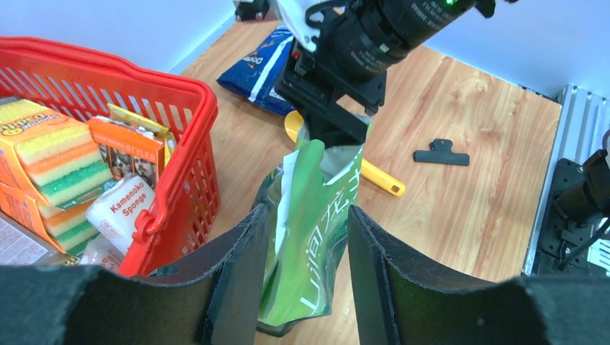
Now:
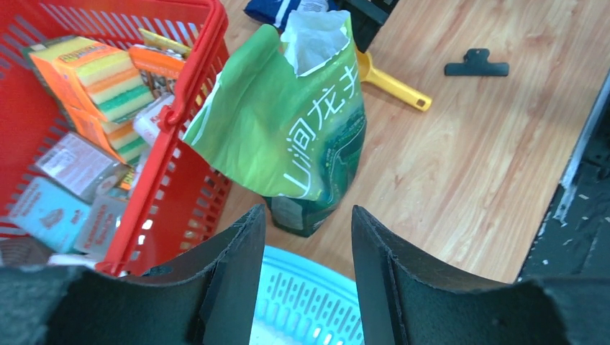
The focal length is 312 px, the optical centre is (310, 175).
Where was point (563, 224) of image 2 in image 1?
hidden
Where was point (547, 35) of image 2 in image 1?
[496, 131]
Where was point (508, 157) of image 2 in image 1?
[476, 245]
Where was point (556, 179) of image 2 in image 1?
[519, 267]
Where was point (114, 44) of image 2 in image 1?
[70, 113]
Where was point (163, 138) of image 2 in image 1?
[139, 249]
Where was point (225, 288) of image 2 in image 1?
on the gripper
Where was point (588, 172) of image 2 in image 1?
[544, 262]
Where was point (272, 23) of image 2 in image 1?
[247, 96]
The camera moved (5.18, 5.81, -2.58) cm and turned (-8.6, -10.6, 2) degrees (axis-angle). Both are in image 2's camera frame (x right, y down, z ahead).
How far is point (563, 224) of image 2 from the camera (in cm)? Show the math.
Same point in image 1: hidden, so can't triangulate
Depth ≈ 43.4 cm
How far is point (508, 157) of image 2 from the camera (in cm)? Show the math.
Same point in image 1: (476, 245)
Lens distortion: small
With the camera's turn undone = (476, 245) rotated by (8.6, 10.6, -2) degrees = (556, 195)
Shift in x = 556 - 508 = 48 px
Pixels from centre = 556 - 310 = 246 px
Depth = (focal length · move right - pixels from centre · move ahead) / shift = (312 · 5.18 - 246 · (-2.58)) / 48 = (1616.16 - (-634.68)) / 48 = 2250.84 / 48 = 46.9 cm
